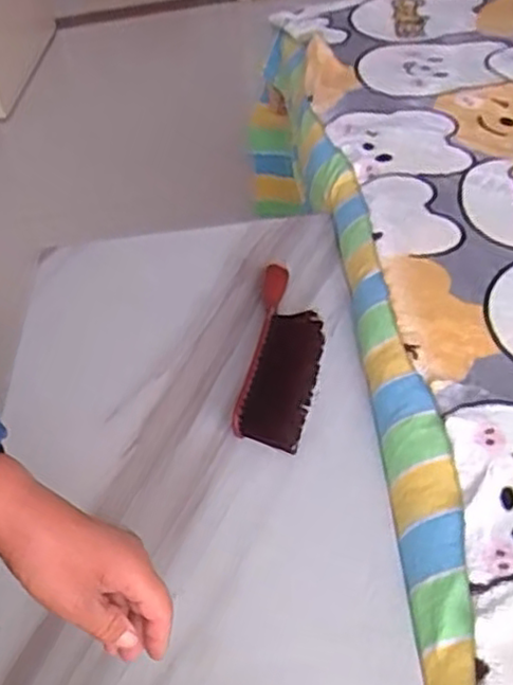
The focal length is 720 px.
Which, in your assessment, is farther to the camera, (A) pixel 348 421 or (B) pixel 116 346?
(B) pixel 116 346

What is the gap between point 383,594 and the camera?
570mm

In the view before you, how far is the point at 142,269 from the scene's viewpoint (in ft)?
3.199

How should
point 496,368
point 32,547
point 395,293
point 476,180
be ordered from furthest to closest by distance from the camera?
point 476,180 → point 395,293 → point 496,368 → point 32,547

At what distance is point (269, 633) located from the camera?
557 millimetres

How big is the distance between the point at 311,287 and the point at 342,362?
0.481 ft

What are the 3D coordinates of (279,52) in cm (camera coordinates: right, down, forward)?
(3.8, -48.1, 138.2)

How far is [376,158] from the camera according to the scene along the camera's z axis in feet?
3.281

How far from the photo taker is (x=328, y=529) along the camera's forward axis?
624 mm

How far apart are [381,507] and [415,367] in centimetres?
15.1

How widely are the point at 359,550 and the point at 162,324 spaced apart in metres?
0.396

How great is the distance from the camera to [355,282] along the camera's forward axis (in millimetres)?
860

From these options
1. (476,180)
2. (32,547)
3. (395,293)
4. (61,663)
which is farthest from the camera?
(476,180)

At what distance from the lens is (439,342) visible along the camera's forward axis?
2.383 ft

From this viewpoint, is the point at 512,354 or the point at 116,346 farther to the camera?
the point at 116,346

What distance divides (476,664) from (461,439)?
7.90 inches

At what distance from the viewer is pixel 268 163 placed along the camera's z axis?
1658 millimetres

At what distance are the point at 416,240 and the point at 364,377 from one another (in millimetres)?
187

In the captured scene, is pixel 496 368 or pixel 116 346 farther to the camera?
pixel 116 346

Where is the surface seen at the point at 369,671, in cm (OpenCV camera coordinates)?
(8.8, 25.3, 52.2)

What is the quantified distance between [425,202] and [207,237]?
0.907ft

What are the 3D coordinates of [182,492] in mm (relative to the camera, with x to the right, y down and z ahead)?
(-72, 148, 687)

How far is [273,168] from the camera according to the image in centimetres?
165.5
